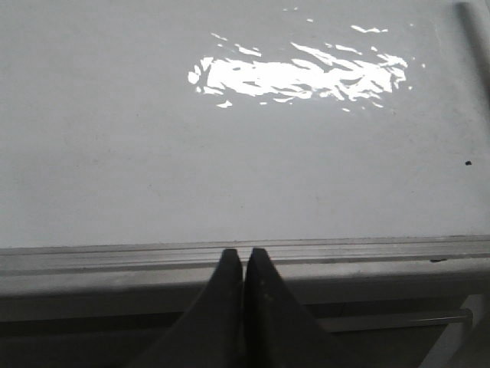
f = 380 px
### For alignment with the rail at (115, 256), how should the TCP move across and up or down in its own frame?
Left 5 centimetres / down 2 centimetres.

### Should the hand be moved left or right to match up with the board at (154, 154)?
Left.

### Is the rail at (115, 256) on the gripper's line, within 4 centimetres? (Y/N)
N.

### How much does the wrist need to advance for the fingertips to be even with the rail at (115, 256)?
4 centimetres.

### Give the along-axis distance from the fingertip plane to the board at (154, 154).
7 centimetres.

